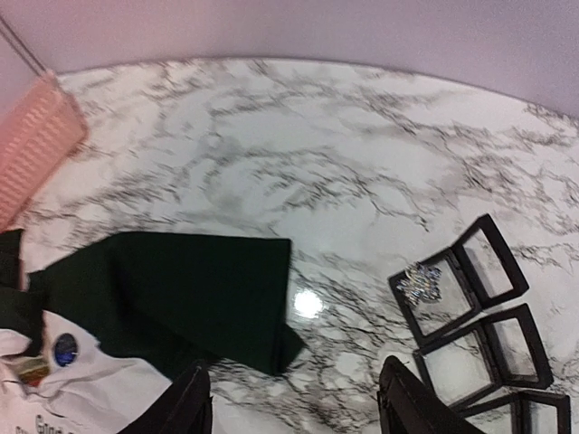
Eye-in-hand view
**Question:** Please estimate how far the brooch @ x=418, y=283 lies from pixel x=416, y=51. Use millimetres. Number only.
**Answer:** 288

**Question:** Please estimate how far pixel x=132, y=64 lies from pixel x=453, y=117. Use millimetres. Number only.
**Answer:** 564

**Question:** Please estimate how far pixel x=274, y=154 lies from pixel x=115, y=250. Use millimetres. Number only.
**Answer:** 217

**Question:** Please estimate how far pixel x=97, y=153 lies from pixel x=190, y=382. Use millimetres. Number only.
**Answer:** 454

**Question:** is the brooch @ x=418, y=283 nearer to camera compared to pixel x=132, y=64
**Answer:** Yes.

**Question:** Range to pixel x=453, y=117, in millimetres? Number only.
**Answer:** 330

